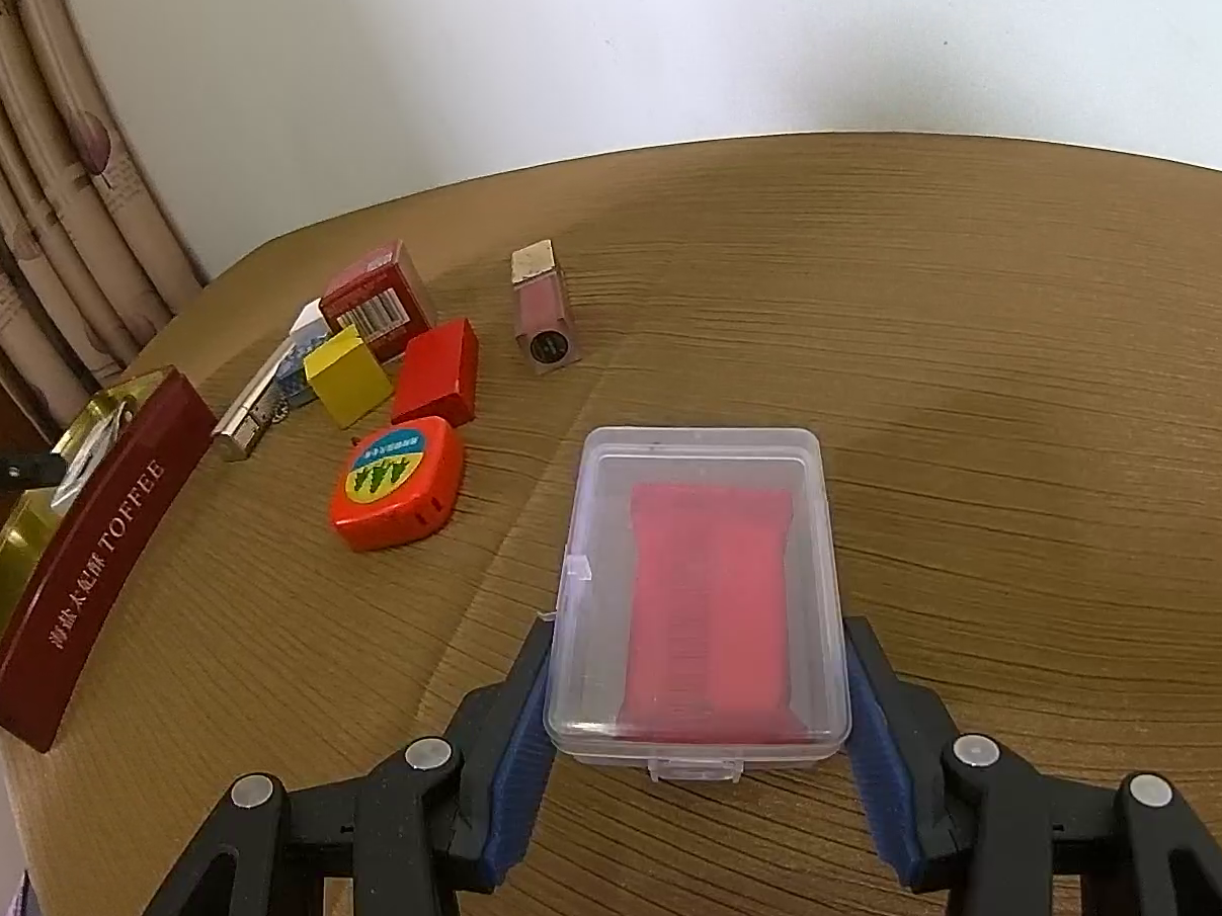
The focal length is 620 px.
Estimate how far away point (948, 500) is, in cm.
16.1
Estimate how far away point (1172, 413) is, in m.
0.158
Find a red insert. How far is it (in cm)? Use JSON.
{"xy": [707, 660], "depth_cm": 9.8}
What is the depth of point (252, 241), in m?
0.695
